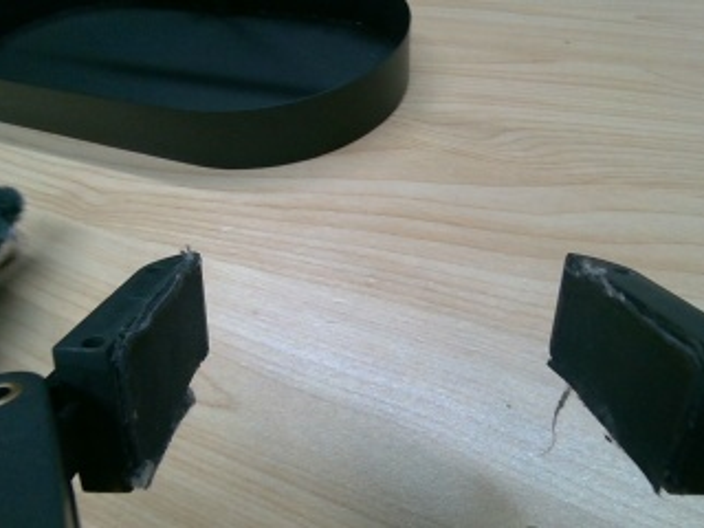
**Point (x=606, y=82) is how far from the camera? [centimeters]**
24.3 centimeters.

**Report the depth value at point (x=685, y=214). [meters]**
0.183 meters.

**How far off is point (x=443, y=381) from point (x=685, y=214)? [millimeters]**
119 millimeters.

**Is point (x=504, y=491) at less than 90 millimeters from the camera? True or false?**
False.

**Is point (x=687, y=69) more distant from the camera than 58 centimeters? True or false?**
False.

